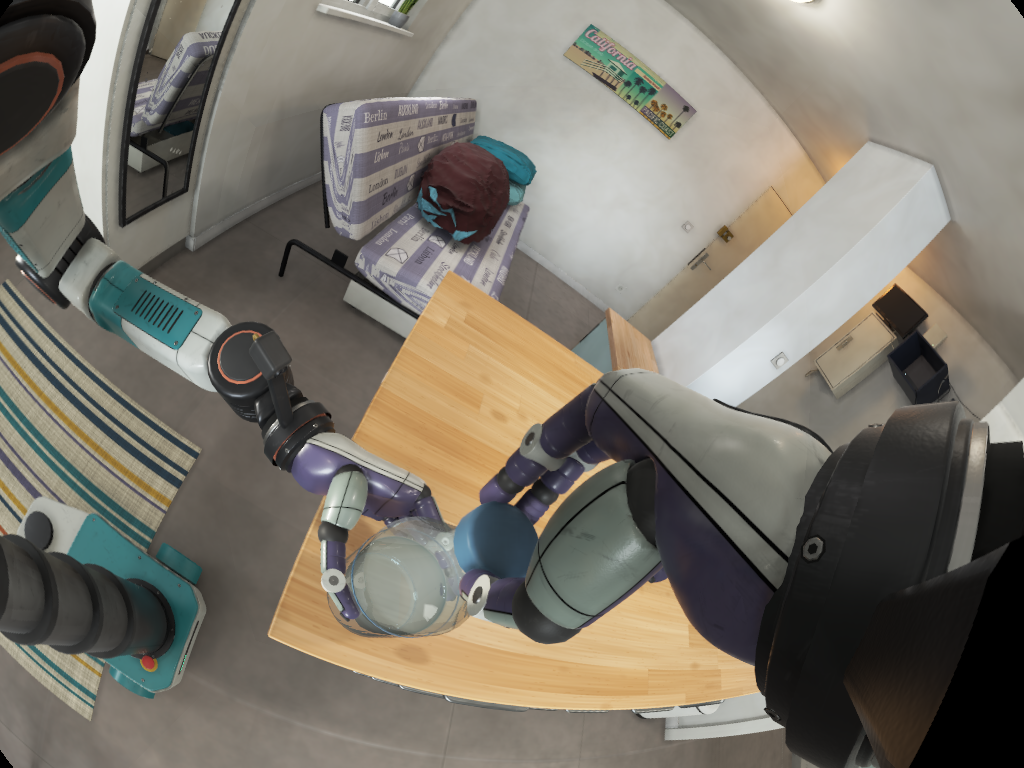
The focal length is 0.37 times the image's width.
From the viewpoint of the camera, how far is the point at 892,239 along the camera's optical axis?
1.085 m

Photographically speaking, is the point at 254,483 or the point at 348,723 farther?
the point at 254,483

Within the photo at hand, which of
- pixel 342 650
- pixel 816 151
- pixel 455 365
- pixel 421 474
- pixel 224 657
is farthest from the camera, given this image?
pixel 816 151

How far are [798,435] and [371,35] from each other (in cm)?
243.0

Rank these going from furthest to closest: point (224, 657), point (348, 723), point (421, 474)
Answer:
1. point (348, 723)
2. point (224, 657)
3. point (421, 474)

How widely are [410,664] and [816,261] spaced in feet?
7.014

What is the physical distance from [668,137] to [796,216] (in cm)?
132.9

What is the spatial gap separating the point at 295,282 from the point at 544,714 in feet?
7.073

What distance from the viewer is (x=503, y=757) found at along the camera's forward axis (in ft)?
2.833

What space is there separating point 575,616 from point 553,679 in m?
0.379

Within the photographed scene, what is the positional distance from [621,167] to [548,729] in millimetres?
3578

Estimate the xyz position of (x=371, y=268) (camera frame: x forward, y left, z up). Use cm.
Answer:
(144.4, 58.0, 47.7)

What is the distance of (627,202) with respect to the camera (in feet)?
9.389

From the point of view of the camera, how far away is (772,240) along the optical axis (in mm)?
1741

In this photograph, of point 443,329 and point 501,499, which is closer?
point 501,499

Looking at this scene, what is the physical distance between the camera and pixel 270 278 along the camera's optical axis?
1488 mm

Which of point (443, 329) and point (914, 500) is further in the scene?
point (443, 329)

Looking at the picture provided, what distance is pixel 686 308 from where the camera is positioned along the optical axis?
3.441 metres

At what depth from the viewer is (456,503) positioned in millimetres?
418

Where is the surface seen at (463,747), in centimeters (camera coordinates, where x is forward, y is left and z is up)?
(83.5, 16.0, -119.9)

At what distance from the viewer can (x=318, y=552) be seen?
0.294 m

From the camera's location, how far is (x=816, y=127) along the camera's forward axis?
164.2 cm

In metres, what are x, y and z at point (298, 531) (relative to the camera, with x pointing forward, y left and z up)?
(1.017, 0.682, -0.471)
